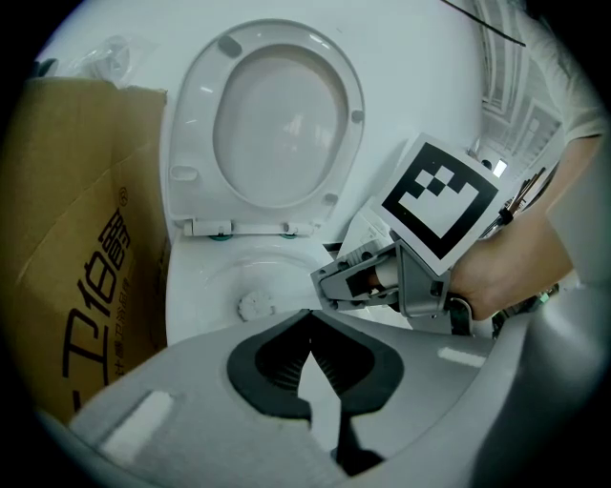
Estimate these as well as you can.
Q: The spot at pixel [331, 294] is less than 0.086 m from camera, true? Format: JSON
A: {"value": false}
Q: Estimate depth: the spot at pixel [241, 246]. Use meters. Round it. Format: JSON
A: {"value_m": 0.29}
Q: How far away does the spot at pixel [377, 192] sit from the point where this was shot (meters)? Round it. Format: JSON
A: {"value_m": 0.85}
Q: i need the depth for the spot at pixel [221, 201]
Use meters. Round it. Format: JSON
A: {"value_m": 0.22}
Q: distance from the spot at pixel [181, 262] to the spot at pixel [221, 201] (meters)? Round it. Format: JSON
A: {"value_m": 0.13}
Q: How far from the camera would you say the spot at pixel [349, 140] is (meters)? Round it. Format: JSON
A: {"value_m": 0.27}
